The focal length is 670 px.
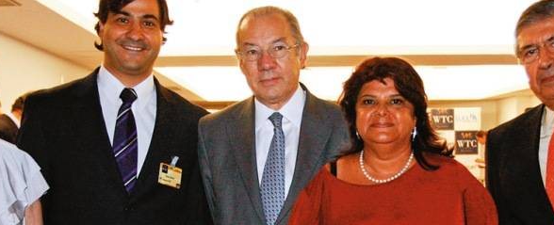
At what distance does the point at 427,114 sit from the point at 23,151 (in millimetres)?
1377

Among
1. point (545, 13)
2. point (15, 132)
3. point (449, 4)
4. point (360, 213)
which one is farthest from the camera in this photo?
point (449, 4)

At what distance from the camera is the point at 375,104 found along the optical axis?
7.07 feet

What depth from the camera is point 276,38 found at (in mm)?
2567

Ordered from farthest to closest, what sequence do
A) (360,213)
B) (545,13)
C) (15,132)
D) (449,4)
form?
(449,4) → (15,132) → (545,13) → (360,213)

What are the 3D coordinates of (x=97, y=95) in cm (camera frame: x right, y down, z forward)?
(-66, -6, 246)

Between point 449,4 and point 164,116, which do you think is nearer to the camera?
point 164,116

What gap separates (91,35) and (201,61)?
6.67 ft

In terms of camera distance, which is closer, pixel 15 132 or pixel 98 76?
pixel 98 76

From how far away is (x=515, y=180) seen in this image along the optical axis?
95.8 inches

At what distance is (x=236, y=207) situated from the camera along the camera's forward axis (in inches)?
96.4

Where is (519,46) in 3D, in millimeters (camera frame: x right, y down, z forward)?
(890, -242, 2490)

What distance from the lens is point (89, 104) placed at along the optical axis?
241cm

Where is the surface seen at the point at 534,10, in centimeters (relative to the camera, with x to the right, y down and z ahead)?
(93, -37, 244)

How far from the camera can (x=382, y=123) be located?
213cm

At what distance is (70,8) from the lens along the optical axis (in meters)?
6.09

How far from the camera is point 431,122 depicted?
7.56 feet

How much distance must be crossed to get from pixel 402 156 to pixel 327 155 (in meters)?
0.39

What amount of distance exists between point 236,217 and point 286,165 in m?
0.27

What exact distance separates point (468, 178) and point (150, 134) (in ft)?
3.73

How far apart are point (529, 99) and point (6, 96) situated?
42.0ft

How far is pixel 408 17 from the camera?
7.94 m
